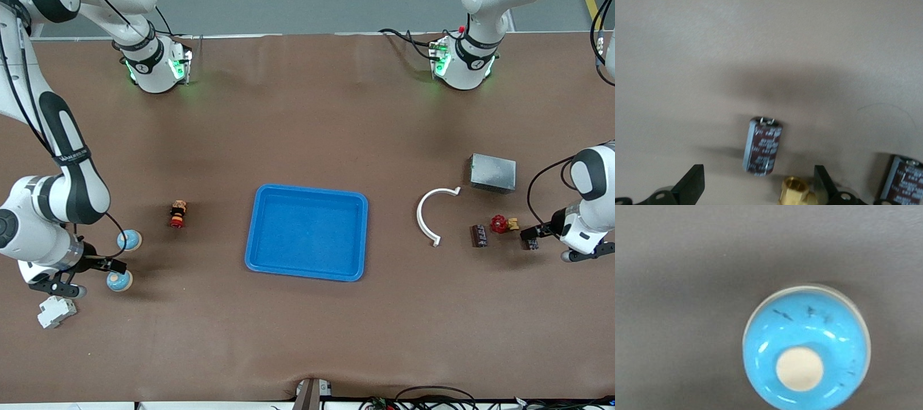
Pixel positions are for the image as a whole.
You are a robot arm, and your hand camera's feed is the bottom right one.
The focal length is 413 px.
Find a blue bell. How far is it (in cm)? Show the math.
Location: (805, 362)
Edge pixels: (744, 355), (869, 344)
Size in pixels = sqrt((869 - 744)^2 + (355 - 344)^2) = 125 px
Real size ≈ 5.7 cm
Distance from the camera = focal length * real size / size in pixels = 413 * 5.7 / 125 = 18.8 cm
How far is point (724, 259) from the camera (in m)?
0.211
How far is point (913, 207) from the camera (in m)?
0.205
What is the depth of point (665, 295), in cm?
21.4
